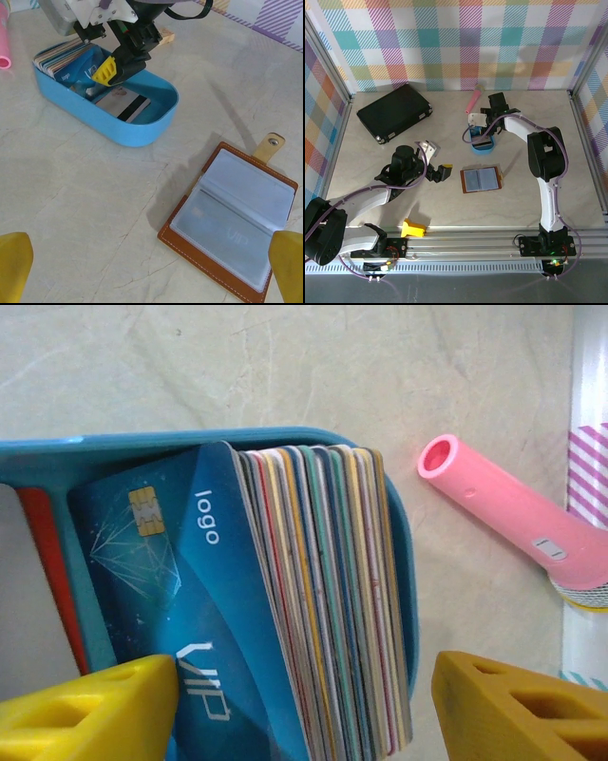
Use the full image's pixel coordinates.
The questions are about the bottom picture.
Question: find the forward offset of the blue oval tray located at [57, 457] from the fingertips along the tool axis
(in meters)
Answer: approximately 0.006 meters

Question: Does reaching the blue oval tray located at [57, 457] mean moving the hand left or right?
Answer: left

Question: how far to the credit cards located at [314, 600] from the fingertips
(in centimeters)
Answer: approximately 2.1 centimeters

